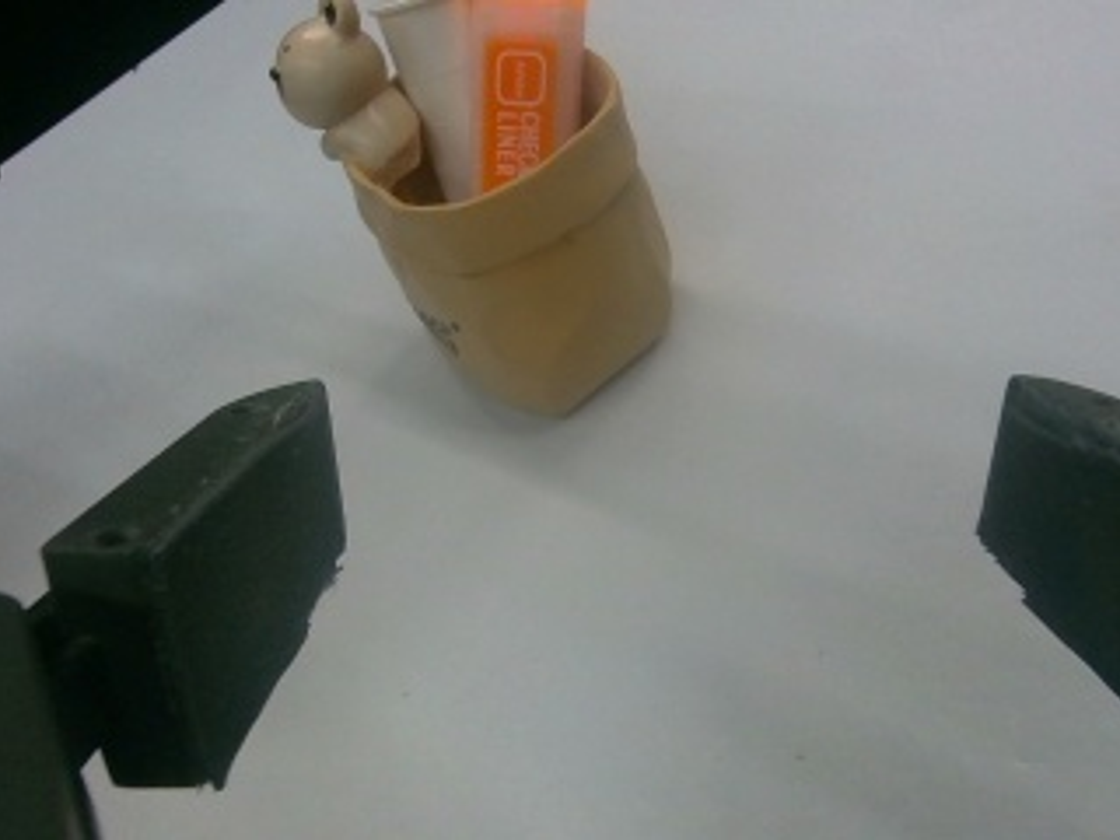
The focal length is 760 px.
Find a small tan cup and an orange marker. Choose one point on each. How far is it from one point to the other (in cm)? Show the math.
Small tan cup: at (530, 264), depth ~ 17.6 cm
Orange marker: at (551, 85), depth ~ 17.6 cm
Difference across the image ~ 4.2 cm
Depth difference = 17.6 - 17.6 = 0.0 cm
Distance = sqrt(difference across the image**2 + depth difference**2) = sqrt(4.2**2 + 0.0**2) = 4.2 cm
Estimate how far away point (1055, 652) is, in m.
0.151
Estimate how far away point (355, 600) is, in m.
0.199
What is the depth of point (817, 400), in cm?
20.3
